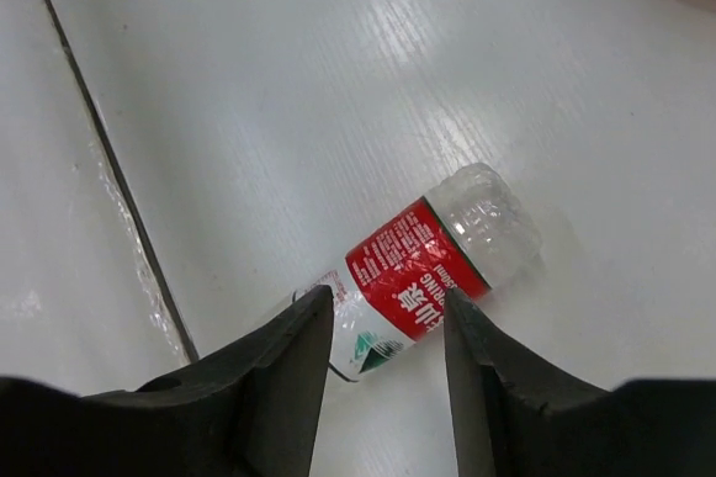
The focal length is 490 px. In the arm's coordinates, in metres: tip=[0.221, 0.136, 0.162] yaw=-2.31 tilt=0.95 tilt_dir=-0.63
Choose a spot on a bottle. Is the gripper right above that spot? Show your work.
Bottle: pixel (466, 236)
Where the gripper would land: (422, 288)
Error right in the picture ≈ 0.022 m
Error up in the picture ≈ 0.027 m
Picture right, in the arm's axes = (cos(yaw), sin(yaw)) = (cos(-2.31), sin(-2.31)) = (-0.674, -0.739)
Picture up, in the arm's axes = (-sin(yaw), cos(yaw)) = (0.739, -0.674)
Move = error right * picture right + error up * picture up = 0.022 * (-0.674, -0.739) + 0.027 * (0.739, -0.674) = (0.005, -0.034) m
Target = tip + move = (0.221, 0.136) + (0.005, -0.034) = (0.226, 0.102) m
Length of the move = sqrt(0.005^2 + (-0.034)^2) = 0.034 m
Lined up (within 0.02 m)? 0.034 >= 0.02, so no
